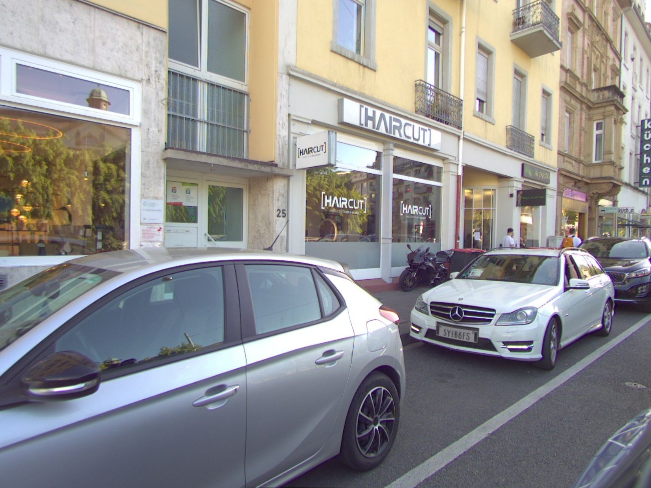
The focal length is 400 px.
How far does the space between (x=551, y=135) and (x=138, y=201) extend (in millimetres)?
18139

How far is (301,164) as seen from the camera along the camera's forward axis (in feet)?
25.8

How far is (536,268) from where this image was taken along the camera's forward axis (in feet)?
25.4

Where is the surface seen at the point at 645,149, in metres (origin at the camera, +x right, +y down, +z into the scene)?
(22.90, -6.58, 30.78)

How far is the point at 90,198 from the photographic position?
26.4 ft

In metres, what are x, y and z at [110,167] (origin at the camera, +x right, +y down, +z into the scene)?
(-3.89, -1.33, 7.04)

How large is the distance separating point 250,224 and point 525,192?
38.9 feet

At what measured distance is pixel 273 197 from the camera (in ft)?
25.3

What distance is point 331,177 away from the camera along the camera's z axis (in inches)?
633

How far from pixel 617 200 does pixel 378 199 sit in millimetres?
23278

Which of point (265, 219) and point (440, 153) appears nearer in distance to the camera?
point (265, 219)

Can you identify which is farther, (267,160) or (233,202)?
(233,202)

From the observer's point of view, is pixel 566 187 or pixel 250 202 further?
pixel 566 187

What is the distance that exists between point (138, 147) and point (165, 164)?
952 millimetres

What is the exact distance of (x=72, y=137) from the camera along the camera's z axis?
30.1ft

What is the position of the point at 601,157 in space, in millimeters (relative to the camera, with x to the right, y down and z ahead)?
(14328, -4328, 22099)

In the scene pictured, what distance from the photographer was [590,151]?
22.2 metres

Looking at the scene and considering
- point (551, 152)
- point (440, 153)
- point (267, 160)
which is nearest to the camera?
point (267, 160)

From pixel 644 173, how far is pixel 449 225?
26.9 meters

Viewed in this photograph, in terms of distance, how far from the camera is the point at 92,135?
7.95 meters

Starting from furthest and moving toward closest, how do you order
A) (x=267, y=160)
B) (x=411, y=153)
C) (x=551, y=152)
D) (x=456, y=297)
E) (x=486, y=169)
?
1. (x=551, y=152)
2. (x=486, y=169)
3. (x=411, y=153)
4. (x=267, y=160)
5. (x=456, y=297)

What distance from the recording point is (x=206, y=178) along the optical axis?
7534 millimetres

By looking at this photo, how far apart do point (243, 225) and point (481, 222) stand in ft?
42.3
